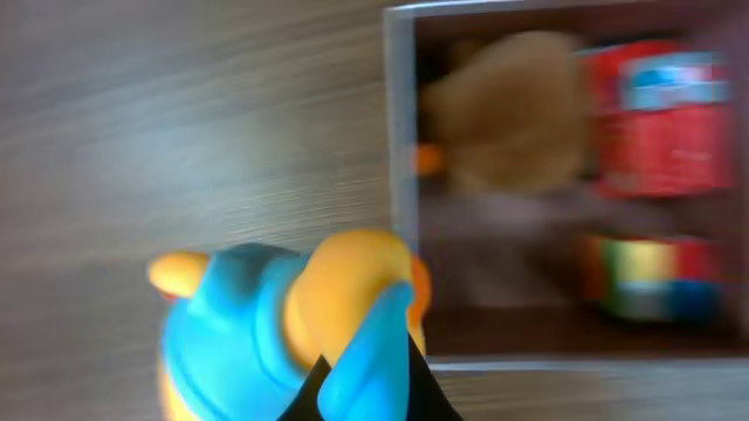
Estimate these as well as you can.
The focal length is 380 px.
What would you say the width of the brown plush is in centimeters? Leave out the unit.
8.7

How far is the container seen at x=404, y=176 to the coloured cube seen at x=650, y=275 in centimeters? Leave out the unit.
16.5

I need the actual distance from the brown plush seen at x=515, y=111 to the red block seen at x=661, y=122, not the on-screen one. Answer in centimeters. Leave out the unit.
8.3

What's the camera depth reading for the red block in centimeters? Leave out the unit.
20.5

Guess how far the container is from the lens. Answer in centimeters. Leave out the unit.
20.3

